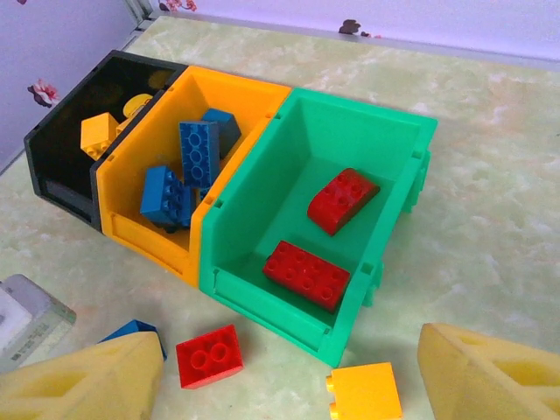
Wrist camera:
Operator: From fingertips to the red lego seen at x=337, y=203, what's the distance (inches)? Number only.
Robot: 8.0
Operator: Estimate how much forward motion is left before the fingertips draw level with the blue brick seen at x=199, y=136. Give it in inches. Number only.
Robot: 10.0
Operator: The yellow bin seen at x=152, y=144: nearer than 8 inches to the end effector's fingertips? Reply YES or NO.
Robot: NO
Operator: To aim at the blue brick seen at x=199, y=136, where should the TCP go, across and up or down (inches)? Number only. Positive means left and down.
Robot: [3.2, 0.0]
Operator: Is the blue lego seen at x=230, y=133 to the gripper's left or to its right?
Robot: left
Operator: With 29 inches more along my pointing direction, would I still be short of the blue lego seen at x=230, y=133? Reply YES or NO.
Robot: NO
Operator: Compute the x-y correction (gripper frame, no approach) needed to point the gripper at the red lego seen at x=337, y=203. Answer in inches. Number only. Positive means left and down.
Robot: [-1.7, 1.7]
